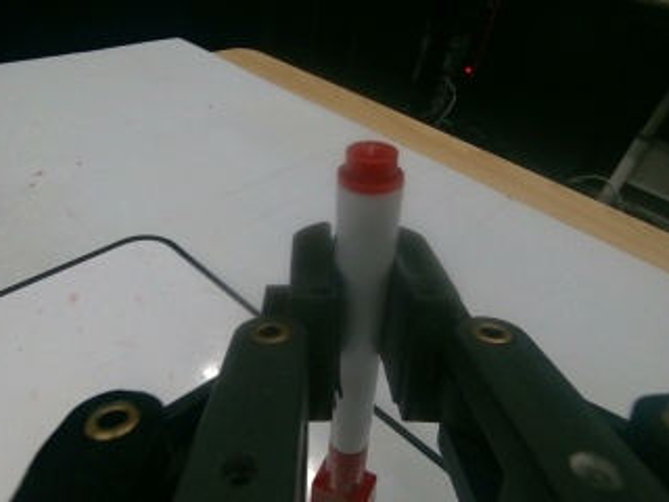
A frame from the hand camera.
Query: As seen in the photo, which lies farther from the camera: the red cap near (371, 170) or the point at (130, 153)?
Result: the point at (130, 153)
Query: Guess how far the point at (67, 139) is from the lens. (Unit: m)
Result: approximately 0.297 m
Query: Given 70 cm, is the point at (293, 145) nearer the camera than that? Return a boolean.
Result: true
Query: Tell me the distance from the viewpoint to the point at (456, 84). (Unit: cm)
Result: approximately 174.4 cm
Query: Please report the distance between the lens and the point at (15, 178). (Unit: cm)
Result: approximately 25.5 cm
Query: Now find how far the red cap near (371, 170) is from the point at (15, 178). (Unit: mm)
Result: approximately 263 mm
